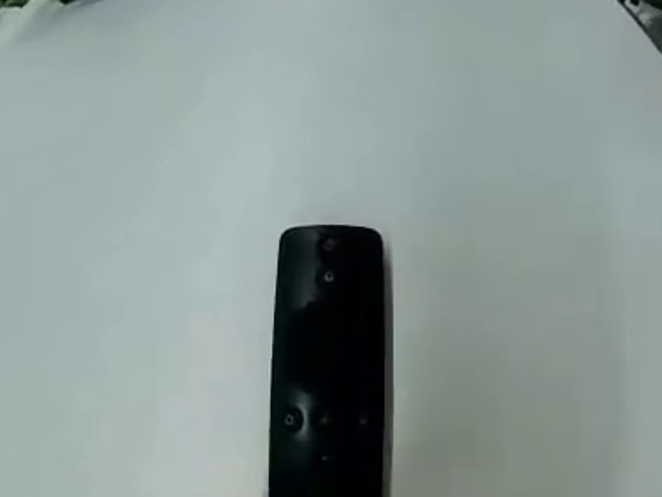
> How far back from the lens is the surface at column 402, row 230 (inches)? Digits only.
5.9
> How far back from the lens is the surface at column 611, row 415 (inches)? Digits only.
4.5
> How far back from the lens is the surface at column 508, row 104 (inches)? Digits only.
7.0
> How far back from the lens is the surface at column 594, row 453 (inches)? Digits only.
4.3
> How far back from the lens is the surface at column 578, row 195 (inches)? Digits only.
6.1
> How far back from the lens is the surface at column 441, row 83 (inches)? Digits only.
7.2
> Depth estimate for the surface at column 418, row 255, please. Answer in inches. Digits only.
5.7
